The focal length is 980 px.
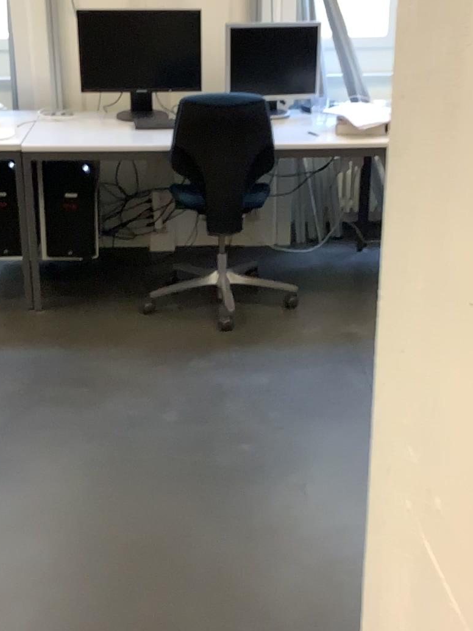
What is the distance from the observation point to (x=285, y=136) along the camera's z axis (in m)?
4.22

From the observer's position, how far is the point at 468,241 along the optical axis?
3.56 feet

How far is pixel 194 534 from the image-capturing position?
2.68 meters

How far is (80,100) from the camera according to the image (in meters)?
4.70

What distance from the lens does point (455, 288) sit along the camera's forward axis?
1136 mm

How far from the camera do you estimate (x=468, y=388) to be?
110 cm

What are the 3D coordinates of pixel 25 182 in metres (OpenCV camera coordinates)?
(-0.93, -0.59, 4.32)

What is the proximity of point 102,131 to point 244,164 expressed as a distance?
26.5 inches

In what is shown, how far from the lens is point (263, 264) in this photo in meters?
4.73

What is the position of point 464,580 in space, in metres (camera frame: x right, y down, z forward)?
(0.26, 0.30, 1.12)

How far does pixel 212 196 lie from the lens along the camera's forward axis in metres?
4.00

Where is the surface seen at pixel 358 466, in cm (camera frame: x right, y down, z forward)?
(38, 46, 303)

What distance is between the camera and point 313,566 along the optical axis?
2.56m

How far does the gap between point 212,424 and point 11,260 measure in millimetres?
1684
